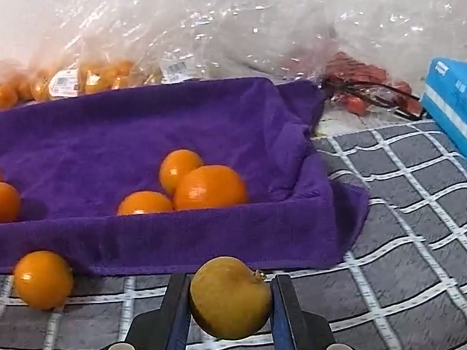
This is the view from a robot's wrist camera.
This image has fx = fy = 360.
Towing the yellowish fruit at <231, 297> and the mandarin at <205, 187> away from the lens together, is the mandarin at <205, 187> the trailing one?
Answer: no
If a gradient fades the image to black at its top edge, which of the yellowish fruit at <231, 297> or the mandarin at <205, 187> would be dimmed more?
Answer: the mandarin
